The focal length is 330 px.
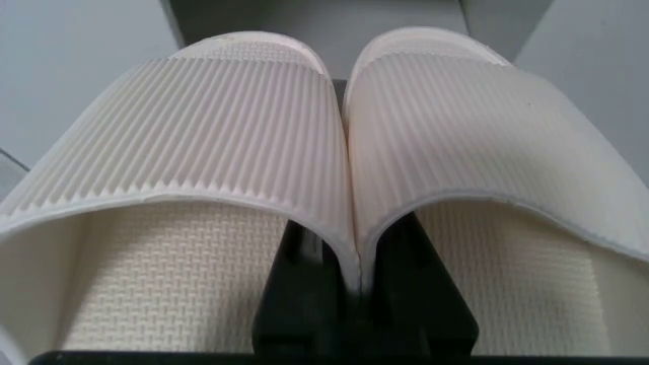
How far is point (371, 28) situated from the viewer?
0.37m

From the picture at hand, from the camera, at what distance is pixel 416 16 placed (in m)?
0.38
